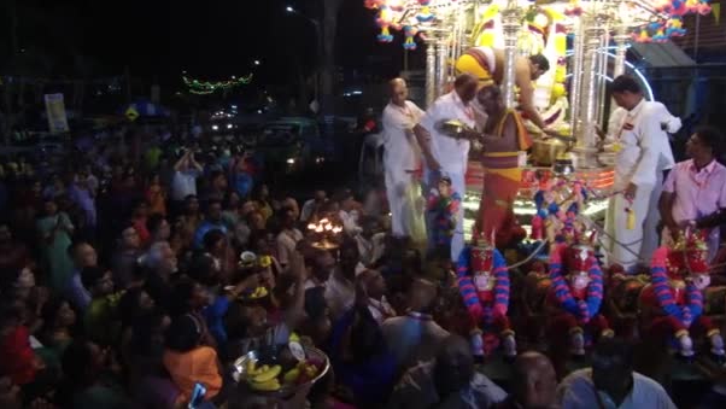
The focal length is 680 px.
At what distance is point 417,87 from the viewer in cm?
1945

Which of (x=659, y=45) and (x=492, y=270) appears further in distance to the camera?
(x=659, y=45)

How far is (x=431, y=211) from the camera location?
6.72 metres

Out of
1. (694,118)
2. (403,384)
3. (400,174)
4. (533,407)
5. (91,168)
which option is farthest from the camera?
(694,118)

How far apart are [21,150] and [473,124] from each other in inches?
525

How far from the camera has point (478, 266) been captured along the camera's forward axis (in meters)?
4.79

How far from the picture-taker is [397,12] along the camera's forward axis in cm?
836

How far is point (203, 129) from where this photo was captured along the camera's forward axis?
18.5m

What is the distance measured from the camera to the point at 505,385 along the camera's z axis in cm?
450

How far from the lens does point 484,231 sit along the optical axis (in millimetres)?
6242

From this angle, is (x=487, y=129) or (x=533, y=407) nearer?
(x=533, y=407)

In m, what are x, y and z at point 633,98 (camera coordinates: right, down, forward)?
(2.51, -0.98, 6.32)

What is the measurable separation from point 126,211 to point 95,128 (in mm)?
13702

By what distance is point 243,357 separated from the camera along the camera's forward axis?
3.57 metres

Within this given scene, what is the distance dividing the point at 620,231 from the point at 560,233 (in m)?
1.89

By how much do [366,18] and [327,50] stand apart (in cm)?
1033

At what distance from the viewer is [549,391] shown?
9.61ft

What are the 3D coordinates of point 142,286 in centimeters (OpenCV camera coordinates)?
(-162, 60, 502)

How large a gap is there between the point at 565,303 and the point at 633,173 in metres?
2.31

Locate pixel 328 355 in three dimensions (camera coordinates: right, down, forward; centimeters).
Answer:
(-21, 93, 418)

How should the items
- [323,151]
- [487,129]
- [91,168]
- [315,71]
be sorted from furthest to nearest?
[315,71] → [323,151] → [91,168] → [487,129]

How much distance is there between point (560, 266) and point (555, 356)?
2.16ft

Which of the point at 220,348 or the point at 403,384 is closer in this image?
the point at 403,384
